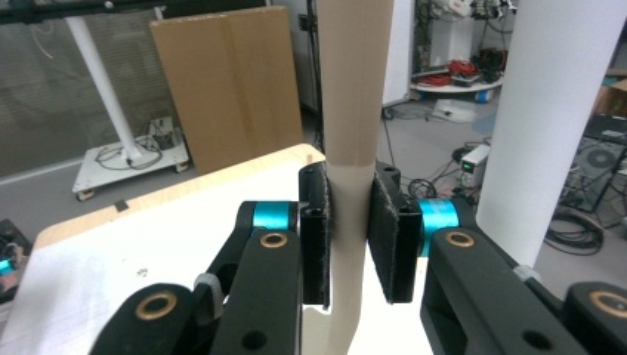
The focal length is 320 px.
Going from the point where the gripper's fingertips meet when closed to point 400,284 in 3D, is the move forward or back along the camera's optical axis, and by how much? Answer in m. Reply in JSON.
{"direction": "back", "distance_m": 0.029}

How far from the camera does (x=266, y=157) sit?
0.764m

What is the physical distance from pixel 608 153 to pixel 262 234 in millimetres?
1661

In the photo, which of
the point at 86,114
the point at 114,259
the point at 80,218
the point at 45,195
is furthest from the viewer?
the point at 86,114

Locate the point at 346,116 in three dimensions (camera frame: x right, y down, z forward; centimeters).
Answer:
(0.8, -1.5, 8.1)

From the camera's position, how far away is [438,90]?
8.577ft

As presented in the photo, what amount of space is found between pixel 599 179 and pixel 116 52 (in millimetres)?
2769

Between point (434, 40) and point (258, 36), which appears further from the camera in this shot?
point (434, 40)

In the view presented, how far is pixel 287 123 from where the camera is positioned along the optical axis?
7.056 feet

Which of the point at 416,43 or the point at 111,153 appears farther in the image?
the point at 416,43

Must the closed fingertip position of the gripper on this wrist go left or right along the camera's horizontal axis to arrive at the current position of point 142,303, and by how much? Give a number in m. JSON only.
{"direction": "left", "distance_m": 0.038}

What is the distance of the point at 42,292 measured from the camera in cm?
46.6

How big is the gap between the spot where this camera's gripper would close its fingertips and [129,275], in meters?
0.481

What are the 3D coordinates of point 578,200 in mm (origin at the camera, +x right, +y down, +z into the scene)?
(1145, 102, 1375)

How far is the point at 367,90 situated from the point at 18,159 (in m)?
2.906

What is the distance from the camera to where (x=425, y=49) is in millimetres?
2848

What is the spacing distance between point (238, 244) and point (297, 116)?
212.3cm

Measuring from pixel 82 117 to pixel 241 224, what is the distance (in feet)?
8.934

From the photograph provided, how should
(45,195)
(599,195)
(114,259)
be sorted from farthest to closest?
(45,195) → (599,195) → (114,259)

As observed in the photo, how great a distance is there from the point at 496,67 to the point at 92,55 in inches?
119.21

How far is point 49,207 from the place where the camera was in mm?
1871

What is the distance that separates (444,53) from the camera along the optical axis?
278.0cm

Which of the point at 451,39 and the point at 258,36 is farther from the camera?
the point at 451,39

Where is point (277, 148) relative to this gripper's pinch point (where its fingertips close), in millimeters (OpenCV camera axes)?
(-256, -199, 2093)

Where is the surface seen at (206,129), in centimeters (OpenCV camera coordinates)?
(-65.9, -29.1, 197.5)

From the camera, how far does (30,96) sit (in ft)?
6.775

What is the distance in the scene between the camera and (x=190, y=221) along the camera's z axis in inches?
22.67
